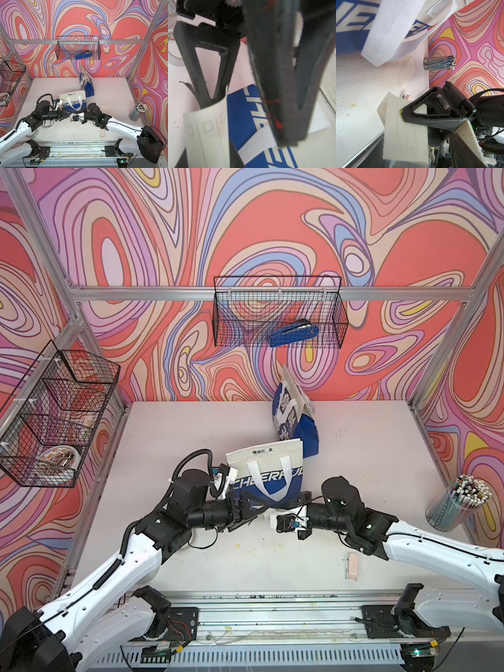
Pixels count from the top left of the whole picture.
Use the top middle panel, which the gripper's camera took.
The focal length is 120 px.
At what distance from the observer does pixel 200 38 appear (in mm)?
101

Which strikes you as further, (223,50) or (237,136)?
(237,136)

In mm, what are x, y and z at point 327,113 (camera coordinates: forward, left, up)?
(185, -83, -32)

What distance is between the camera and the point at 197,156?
6.5cm

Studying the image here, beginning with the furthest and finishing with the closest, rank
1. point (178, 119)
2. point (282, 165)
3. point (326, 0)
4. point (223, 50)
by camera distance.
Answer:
point (178, 119) > point (282, 165) > point (223, 50) > point (326, 0)

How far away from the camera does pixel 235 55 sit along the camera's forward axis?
0.132 metres

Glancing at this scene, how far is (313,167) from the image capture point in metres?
0.168

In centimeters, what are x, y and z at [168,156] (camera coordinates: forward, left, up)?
(19.6, 15.0, -12.6)

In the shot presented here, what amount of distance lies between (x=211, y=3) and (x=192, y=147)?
0.090 m

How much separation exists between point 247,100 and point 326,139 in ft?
0.318

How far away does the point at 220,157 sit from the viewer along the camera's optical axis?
0.233 feet

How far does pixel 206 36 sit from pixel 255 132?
14.1 cm

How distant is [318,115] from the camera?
0.596ft

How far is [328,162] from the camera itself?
0.169 meters

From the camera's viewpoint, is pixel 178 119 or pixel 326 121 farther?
pixel 178 119

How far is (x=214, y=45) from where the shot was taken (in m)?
0.113

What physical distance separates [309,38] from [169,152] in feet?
0.856
